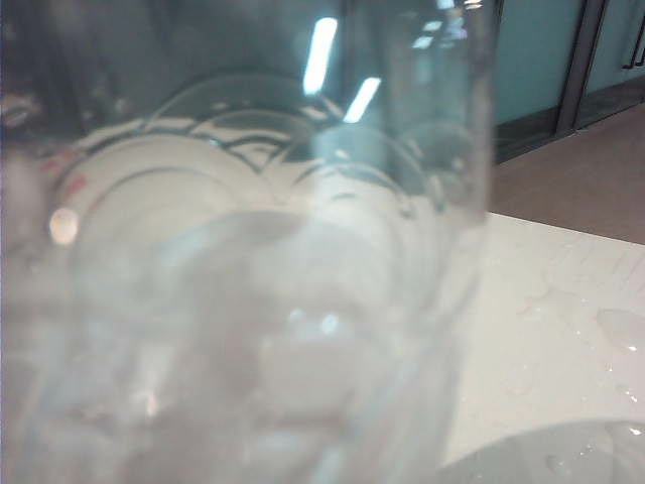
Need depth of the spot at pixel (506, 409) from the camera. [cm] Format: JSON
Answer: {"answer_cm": 20.9}
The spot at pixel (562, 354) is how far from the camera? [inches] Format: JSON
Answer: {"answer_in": 9.5}
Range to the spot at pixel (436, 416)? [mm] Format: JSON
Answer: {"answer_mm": 206}
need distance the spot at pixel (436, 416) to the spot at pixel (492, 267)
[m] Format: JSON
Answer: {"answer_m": 0.137}
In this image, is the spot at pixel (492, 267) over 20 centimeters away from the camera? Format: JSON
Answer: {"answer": true}
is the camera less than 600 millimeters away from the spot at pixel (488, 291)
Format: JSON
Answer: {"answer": true}
